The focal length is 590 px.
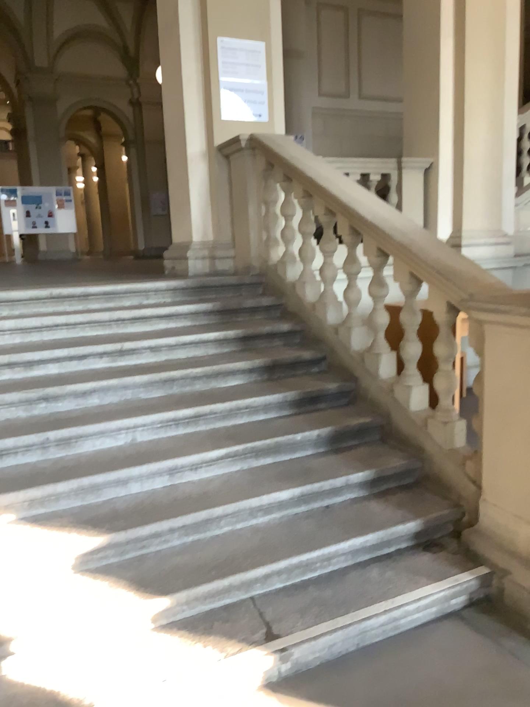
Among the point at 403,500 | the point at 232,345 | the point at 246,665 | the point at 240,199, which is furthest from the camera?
the point at 240,199

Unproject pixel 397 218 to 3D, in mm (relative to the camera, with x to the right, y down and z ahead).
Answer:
(725, -691, 3197)

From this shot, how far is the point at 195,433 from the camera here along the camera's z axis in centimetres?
305

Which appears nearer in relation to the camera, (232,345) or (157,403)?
(157,403)

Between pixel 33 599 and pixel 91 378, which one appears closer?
pixel 33 599

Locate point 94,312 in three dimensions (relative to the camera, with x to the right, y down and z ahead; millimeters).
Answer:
(-1109, -219, 3846)

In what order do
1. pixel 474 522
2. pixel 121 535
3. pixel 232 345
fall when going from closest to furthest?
pixel 121 535
pixel 474 522
pixel 232 345

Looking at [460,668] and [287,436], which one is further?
[287,436]

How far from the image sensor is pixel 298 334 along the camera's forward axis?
4027 mm

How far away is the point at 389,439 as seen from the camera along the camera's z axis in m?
3.28

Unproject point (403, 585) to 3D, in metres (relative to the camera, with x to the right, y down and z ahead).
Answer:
(0.58, 0.99, 2.44)

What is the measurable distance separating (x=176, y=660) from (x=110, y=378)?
1.67 m

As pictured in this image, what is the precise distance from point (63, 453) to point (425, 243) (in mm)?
2042

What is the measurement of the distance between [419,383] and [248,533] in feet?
3.87

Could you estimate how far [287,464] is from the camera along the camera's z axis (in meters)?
2.98

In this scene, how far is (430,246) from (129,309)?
78.7 inches

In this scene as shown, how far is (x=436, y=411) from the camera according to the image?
299 centimetres

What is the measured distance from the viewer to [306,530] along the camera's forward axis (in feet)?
8.59

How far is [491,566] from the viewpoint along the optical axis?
2541 millimetres

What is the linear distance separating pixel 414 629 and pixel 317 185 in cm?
248

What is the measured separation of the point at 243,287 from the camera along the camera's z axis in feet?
14.6

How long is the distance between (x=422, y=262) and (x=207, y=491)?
4.99 ft

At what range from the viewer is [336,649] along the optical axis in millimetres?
2215
